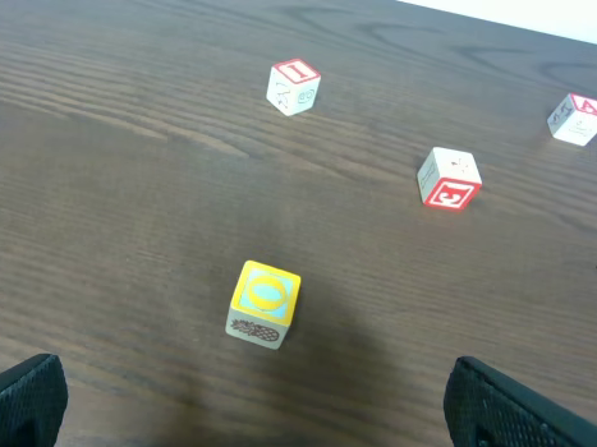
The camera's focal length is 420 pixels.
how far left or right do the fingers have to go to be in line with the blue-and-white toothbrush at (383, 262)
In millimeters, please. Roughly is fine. not in view
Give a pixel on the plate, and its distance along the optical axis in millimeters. no plate in view
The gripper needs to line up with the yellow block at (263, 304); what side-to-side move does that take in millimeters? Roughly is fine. right: 6
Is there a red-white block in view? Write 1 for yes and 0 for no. 1
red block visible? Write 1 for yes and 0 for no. 1
